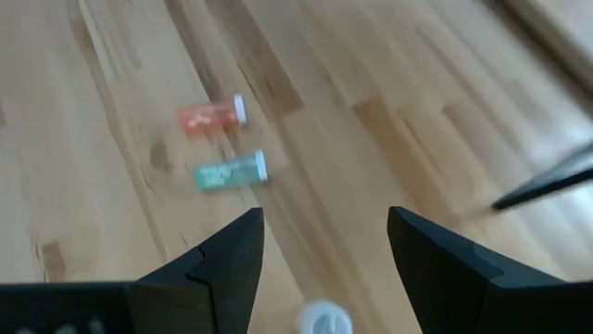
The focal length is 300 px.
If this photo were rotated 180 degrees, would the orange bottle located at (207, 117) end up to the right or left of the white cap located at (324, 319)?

Right.

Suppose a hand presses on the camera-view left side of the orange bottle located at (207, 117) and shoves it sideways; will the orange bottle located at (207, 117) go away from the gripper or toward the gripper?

Toward the gripper.

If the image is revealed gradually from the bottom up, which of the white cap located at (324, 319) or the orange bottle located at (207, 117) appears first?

The white cap.

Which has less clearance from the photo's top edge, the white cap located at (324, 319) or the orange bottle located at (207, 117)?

The orange bottle.

